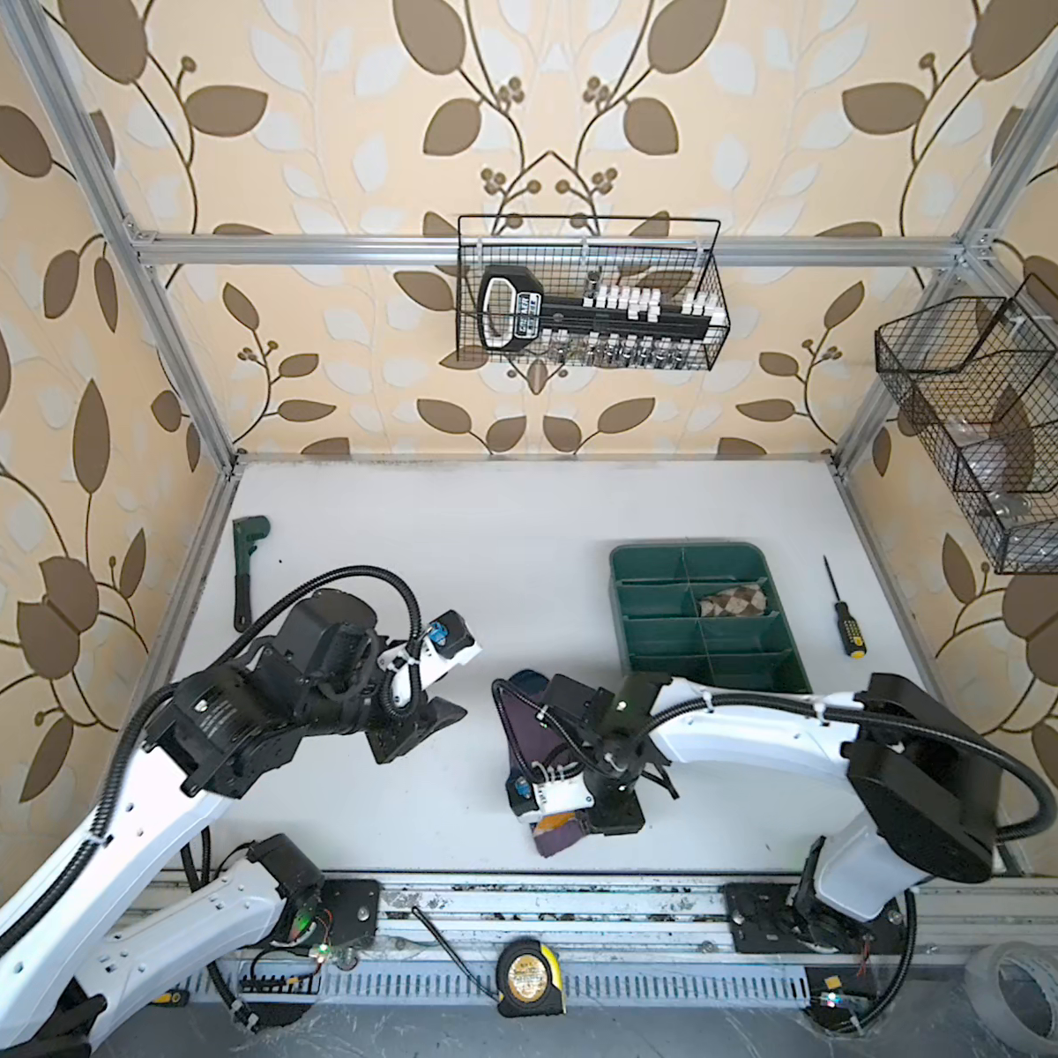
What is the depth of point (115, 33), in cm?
75.8
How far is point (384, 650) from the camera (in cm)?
60.4
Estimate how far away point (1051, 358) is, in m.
0.76
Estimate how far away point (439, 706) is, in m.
0.59
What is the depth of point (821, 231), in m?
0.92
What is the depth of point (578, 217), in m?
0.91
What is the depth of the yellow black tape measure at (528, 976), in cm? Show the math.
Actual size ≈ 7.1 cm
Edge pixels: (495, 979), (562, 974)
Size in the image = √((562 - 495)² + (979 - 974)²) = 67 px
Focal length ≈ 650 px
Depth = focal length × actual size / size in the image = 650 × 7.1 / 67 = 68.9 cm
